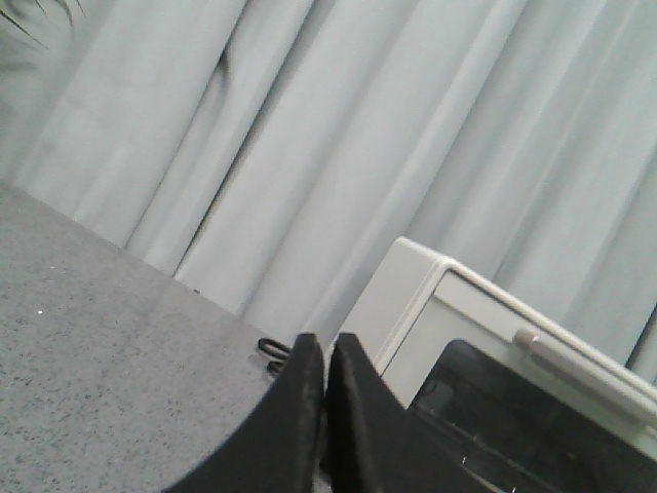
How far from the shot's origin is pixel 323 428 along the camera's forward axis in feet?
0.308

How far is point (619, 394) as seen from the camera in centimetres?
40.8

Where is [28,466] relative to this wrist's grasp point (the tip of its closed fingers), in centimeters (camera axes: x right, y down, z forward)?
(-14.9, 8.7, 13.7)

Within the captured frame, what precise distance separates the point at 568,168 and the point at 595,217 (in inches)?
3.06

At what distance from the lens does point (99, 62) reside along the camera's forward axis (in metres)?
0.659

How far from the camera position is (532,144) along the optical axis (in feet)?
2.299

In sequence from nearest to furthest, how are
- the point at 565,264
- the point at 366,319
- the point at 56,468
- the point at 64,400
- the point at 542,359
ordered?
the point at 56,468
the point at 64,400
the point at 542,359
the point at 366,319
the point at 565,264

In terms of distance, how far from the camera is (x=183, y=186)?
67.5cm

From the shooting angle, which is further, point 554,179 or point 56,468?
point 554,179

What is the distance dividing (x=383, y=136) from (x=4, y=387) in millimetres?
525

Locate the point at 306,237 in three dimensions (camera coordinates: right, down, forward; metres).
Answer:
(-0.031, 0.016, 0.698)

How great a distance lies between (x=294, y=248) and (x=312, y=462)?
2.076 feet

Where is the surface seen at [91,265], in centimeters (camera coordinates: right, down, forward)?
(-25.6, 4.3, 55.1)

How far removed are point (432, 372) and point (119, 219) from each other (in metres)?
0.455

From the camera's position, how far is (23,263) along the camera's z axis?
0.463 m

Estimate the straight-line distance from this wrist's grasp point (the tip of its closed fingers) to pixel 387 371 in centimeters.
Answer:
30.6

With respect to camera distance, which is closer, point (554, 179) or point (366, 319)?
point (366, 319)

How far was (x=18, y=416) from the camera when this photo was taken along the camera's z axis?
11.09 inches

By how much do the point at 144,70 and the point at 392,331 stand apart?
0.479 m

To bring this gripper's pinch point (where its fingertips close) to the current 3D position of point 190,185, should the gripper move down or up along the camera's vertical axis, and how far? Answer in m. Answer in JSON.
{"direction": "up", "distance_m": 0.086}

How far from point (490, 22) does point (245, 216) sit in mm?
415

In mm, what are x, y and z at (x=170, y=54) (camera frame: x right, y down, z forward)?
(-206, -222, 662)

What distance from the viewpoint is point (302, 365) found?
0.308ft

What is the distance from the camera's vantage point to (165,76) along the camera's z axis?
2.169 ft

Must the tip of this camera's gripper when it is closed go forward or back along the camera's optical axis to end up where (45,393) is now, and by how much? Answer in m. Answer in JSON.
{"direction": "forward", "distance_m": 0.196}

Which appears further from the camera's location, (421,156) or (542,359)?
(421,156)

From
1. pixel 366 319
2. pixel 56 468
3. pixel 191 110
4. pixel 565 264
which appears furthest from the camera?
pixel 565 264
